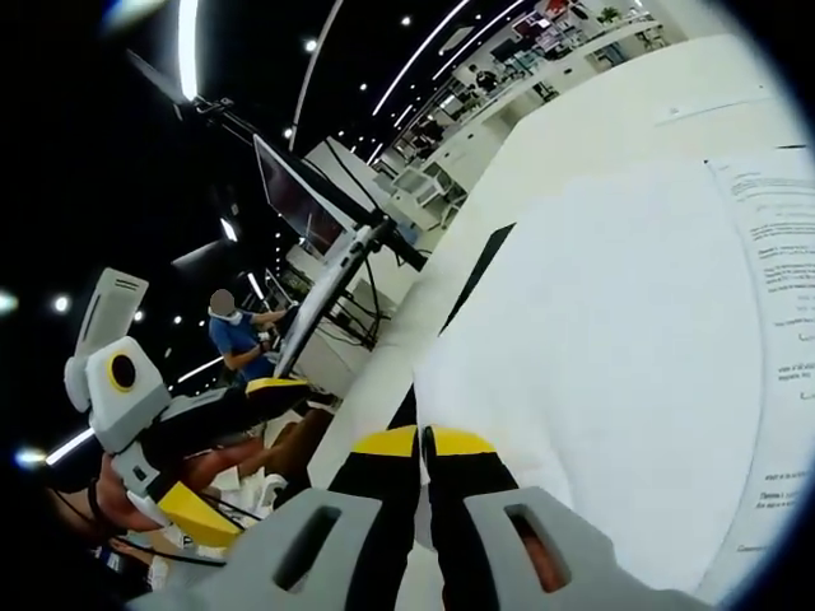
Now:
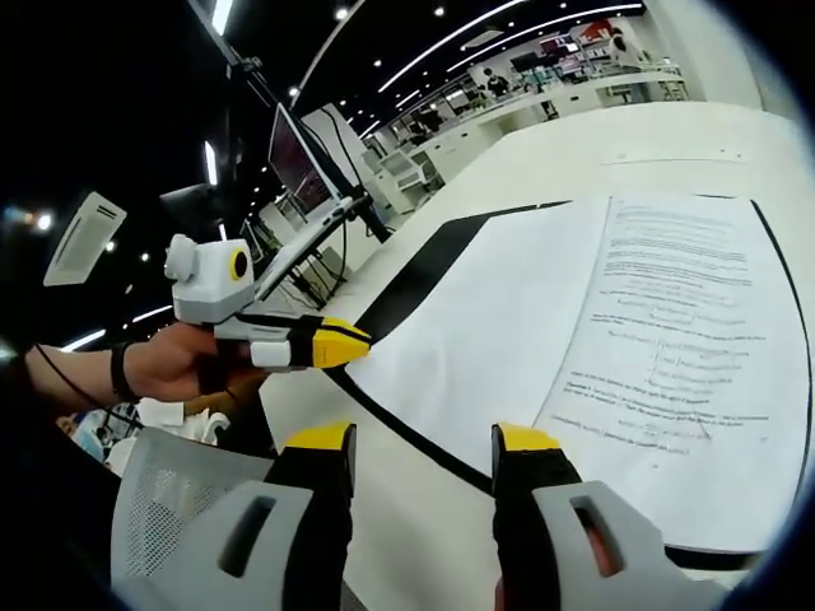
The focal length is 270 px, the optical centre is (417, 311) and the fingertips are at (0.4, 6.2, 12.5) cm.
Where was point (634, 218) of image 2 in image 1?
[755, 190]
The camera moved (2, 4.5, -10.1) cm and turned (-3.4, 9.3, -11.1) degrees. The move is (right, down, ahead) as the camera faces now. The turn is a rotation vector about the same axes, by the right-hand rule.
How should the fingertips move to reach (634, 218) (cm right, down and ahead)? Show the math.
In image 1: (755, 190)
Lens distortion: too large to triangulate
Estimated depth ≈ 18.1 cm
Right of the camera ≈ 20.5 cm
Down from the camera ≈ -8.8 cm
From the fingertips = (right, down, depth) - fingertips = (20.5, -8.8, 18.1) - (0.4, 6.2, 12.5) = (20.1, -15.0, 5.6) cm
Would closing now pinch that exact spot? no
